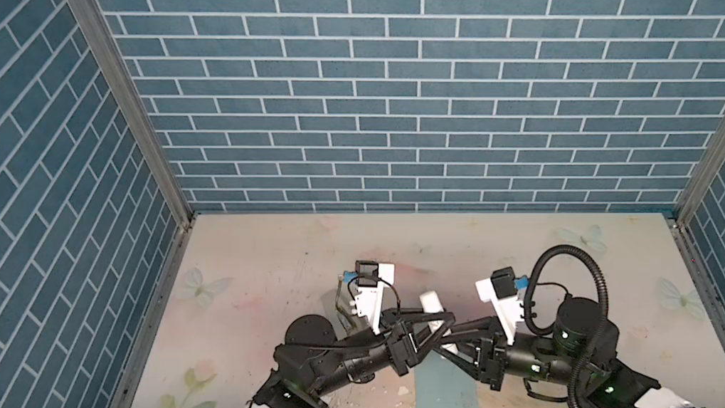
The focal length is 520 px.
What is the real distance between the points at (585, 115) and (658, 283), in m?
0.389
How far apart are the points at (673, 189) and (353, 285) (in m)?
0.925
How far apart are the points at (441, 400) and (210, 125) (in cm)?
73.0
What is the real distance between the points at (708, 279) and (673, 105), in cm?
40.4
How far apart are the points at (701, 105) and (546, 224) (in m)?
0.395
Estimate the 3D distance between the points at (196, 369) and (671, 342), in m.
0.918
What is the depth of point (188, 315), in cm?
106.7
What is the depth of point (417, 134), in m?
1.114
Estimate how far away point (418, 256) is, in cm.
116.7
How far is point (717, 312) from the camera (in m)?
1.133
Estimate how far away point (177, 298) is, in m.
1.093
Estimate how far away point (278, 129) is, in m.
1.097
